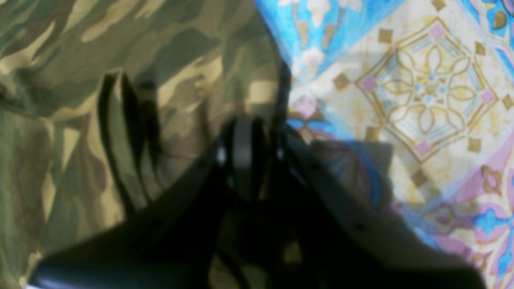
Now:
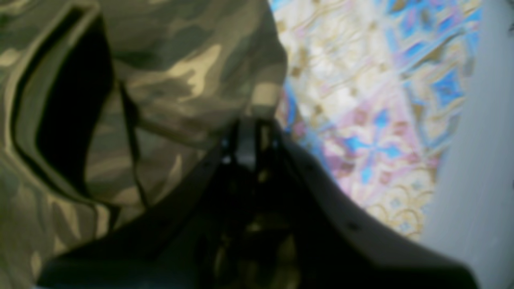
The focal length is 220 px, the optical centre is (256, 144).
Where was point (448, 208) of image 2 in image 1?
out of view
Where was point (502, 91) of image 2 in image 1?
out of view
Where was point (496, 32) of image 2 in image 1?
out of view
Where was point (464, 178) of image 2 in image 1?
out of view
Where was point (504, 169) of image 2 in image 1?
out of view
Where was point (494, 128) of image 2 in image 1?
out of view
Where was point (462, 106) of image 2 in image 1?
out of view
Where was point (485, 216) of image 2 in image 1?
out of view
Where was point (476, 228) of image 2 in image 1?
out of view
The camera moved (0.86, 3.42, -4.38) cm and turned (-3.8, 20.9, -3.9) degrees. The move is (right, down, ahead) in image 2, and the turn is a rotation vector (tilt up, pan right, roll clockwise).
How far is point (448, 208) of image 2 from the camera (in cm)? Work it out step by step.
Match in image 1: out of view, so can't triangulate
Depth by eye ≈ 22.4 cm
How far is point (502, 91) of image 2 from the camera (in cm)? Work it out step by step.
Match in image 1: out of view, so can't triangulate
Depth by eye ≈ 22.0 cm
